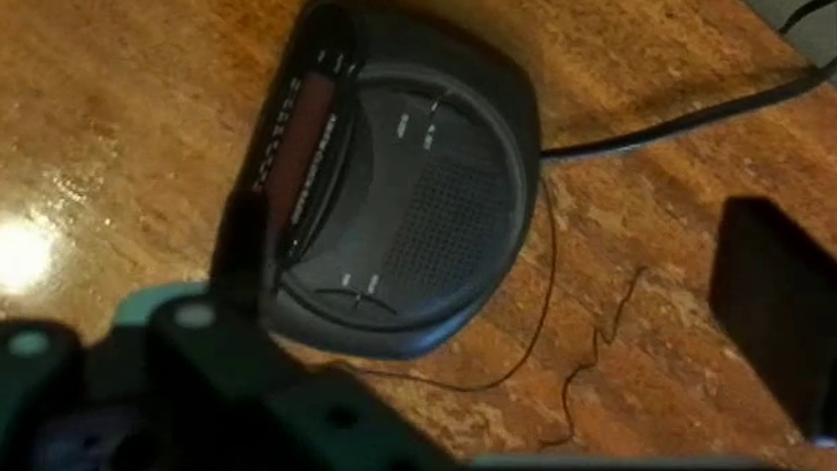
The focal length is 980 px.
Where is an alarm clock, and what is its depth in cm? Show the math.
Location: (392, 154)
Opposite edges: (251, 143), (525, 234)
Size in pixels = √((525 − 251)² + (234 − 143)²) = 289 px
Physical size ≈ 11.1 cm
Distance = focal length × physical size / size in pixels = 980 × 11.1 / 289 = 37.6 cm
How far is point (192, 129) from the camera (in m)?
0.401
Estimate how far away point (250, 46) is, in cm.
39.4
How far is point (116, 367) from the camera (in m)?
0.117
